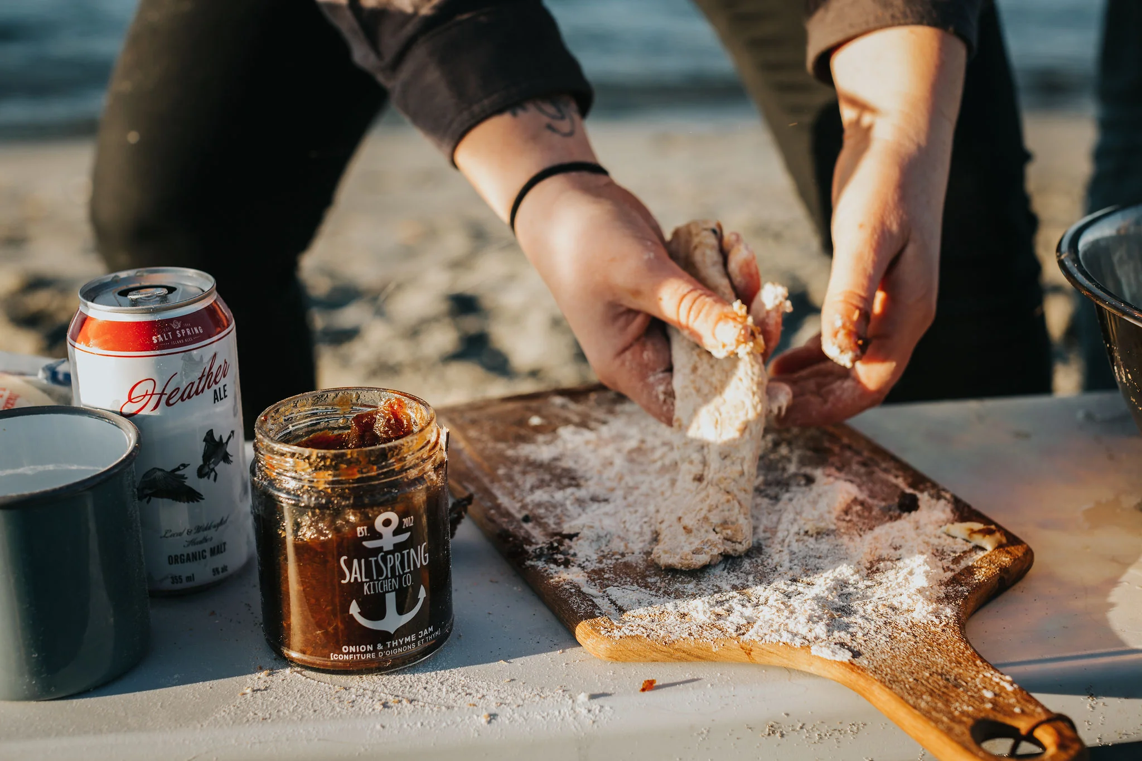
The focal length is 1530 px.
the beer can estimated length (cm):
13
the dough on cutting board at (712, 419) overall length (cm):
15
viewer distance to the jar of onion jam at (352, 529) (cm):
56
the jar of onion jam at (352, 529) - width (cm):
7
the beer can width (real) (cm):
6
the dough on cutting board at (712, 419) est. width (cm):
4
